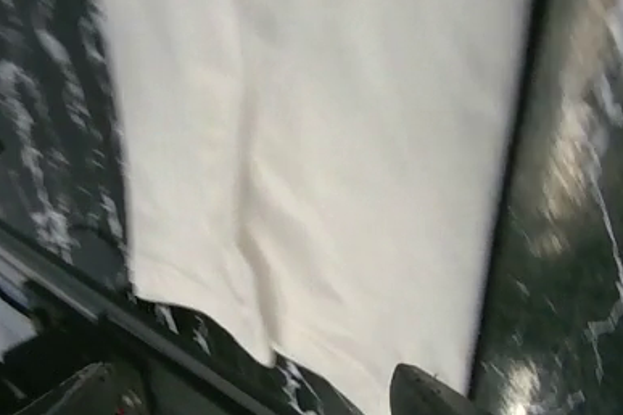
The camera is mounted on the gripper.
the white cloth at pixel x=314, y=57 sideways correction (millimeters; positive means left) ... -22
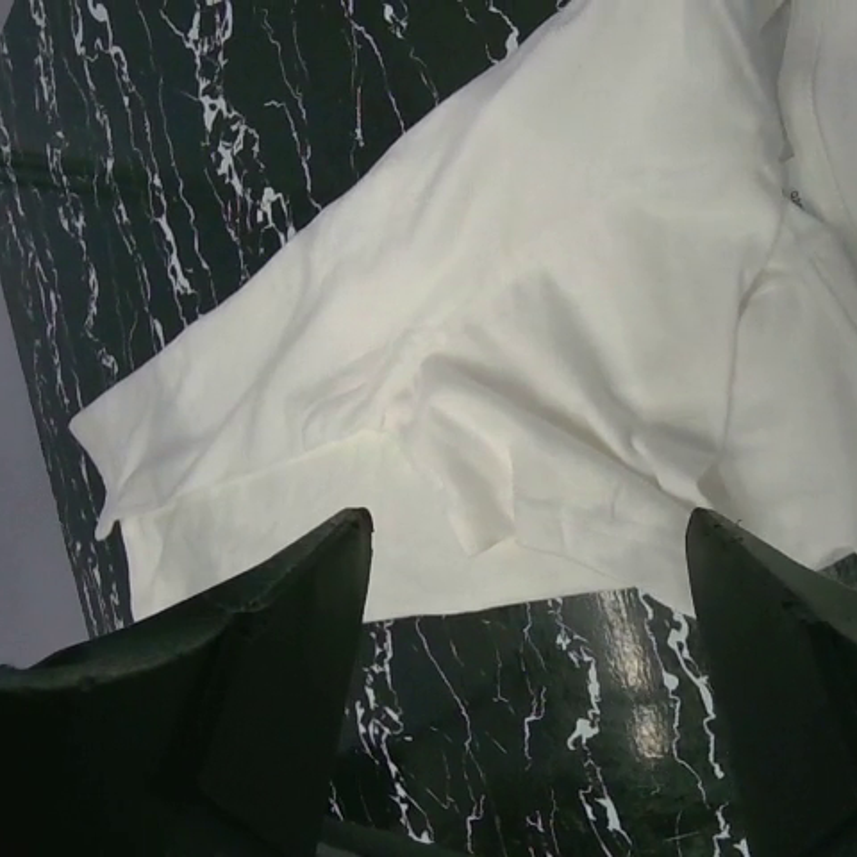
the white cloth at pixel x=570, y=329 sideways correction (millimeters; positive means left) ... -16
